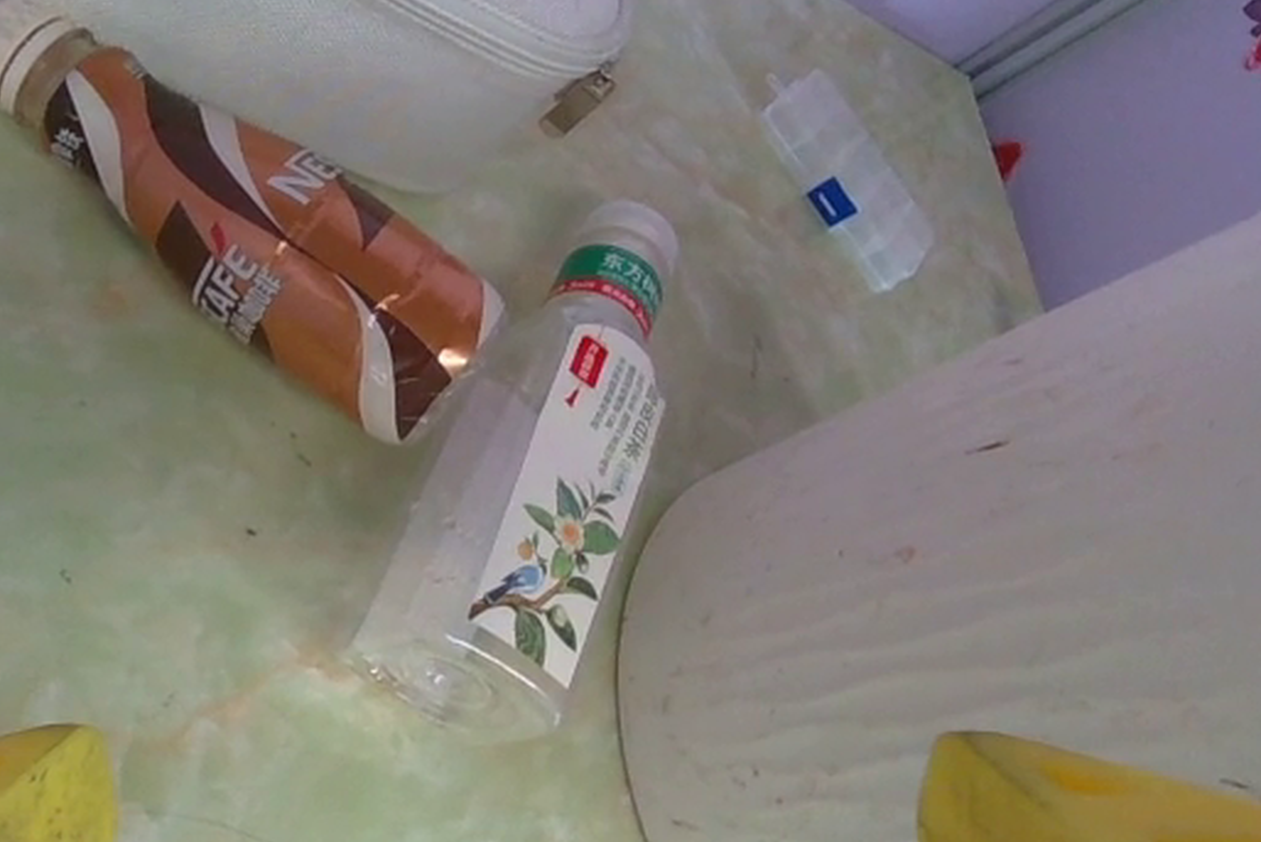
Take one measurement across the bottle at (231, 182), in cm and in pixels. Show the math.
Real span ~ 4.6 cm
Opposite edges: (170, 266), (267, 133)
Span in the image = sqrt((267 - 170)**2 + (266 - 133)**2) = 165 px
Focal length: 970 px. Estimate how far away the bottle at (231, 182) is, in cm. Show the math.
Depth = focal length * real span / span in the image = 970 * 4.6 / 165 = 27.0 cm
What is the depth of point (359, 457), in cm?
31.5
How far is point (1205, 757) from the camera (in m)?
0.192
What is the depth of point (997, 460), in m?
0.249
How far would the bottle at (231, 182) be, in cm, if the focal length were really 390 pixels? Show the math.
Depth = focal length * real span / span in the image = 390 * 4.6 / 165 = 10.9 cm
